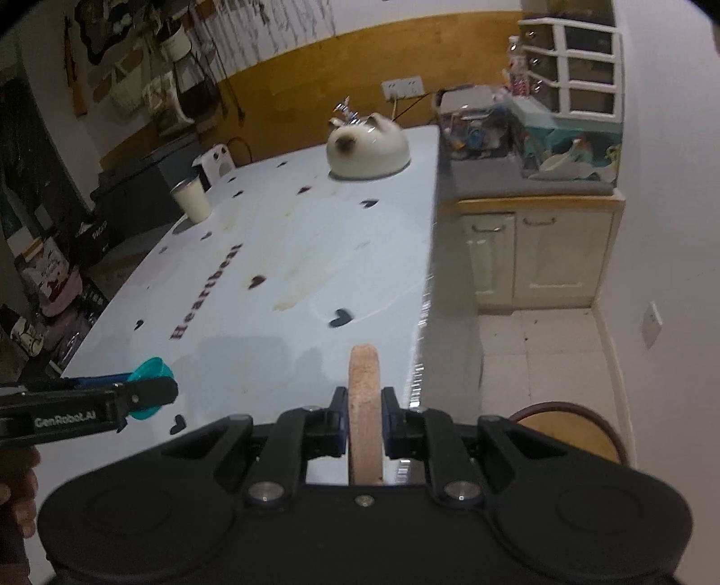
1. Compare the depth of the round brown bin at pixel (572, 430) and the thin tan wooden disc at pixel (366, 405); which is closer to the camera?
The thin tan wooden disc sits closer.
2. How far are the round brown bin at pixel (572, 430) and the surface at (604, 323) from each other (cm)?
Around 77.6 cm, point to point.
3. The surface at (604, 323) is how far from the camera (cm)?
Looks like 100.9 cm.
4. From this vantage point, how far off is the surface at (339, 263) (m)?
The depth is 0.449 m.
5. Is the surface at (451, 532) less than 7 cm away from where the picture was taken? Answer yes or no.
yes
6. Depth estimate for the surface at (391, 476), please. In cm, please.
Approximately 23.3 cm.
